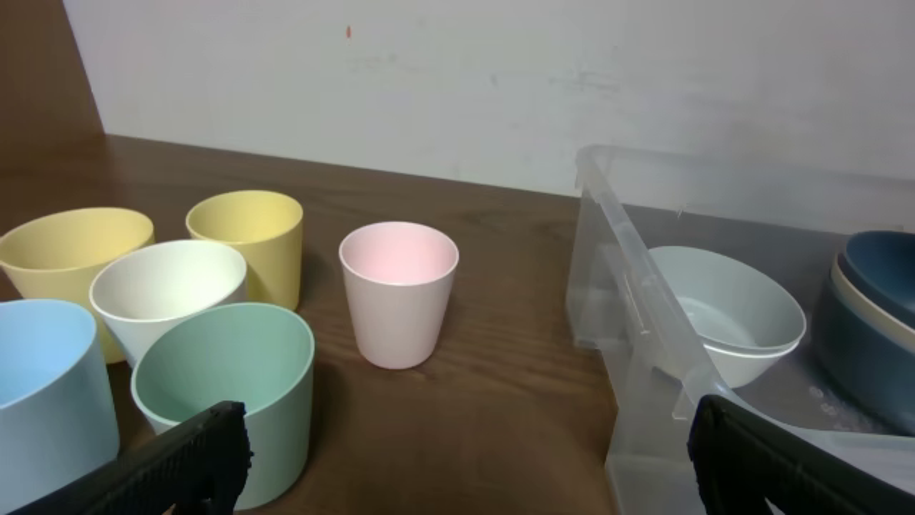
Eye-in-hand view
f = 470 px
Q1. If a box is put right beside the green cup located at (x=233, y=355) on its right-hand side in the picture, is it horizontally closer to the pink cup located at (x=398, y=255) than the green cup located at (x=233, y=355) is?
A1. Yes.

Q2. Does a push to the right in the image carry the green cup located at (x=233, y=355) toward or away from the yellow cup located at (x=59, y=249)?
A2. Away from.

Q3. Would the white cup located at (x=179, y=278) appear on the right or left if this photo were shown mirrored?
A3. Right.

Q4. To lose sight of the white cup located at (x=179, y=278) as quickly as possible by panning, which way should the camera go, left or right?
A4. Right.

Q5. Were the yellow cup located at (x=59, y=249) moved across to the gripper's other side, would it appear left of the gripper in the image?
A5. No.

